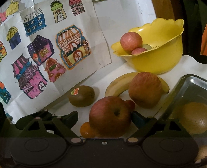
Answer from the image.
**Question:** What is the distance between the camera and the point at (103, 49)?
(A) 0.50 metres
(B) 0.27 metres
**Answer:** B

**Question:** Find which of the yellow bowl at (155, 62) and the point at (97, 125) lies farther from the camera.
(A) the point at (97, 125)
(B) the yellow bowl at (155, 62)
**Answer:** B

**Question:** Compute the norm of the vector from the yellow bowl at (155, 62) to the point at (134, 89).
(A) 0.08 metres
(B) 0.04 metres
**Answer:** A

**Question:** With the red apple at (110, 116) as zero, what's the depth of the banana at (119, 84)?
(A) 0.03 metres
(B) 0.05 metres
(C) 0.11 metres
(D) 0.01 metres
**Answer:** C

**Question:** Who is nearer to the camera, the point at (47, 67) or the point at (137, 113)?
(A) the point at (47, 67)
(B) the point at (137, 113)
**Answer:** B

